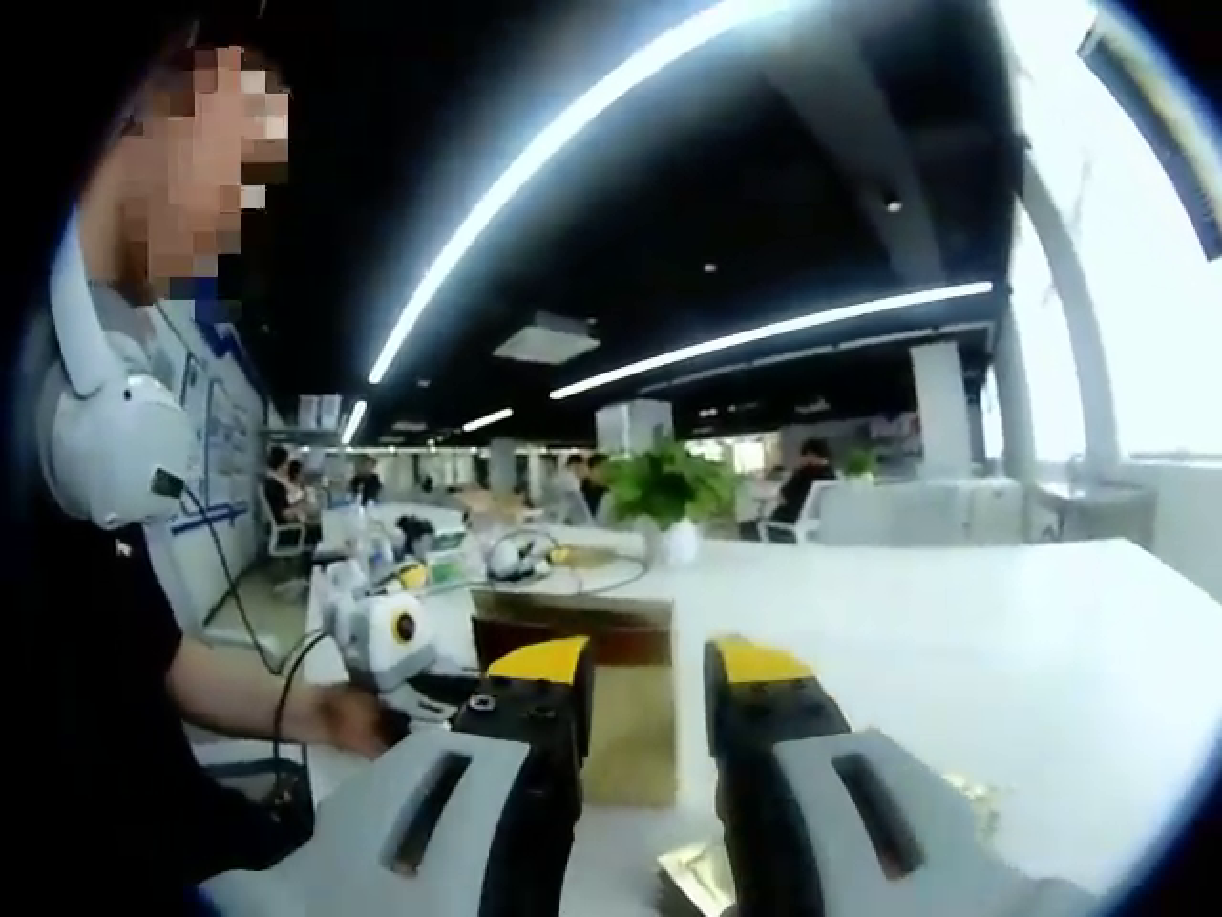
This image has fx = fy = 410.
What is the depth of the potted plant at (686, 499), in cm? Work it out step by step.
Physical size ≈ 28.9 cm
Endpoints: (625, 519), (734, 484)
Size in the image = √((734 − 625)² + (519 − 484)²) = 114 px
Depth = focal length × physical size / size in the image = 410 × 28.9 / 114 = 103.9 cm
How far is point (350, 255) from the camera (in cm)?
229.6
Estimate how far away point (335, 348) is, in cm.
362.5
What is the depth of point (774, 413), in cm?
521.6
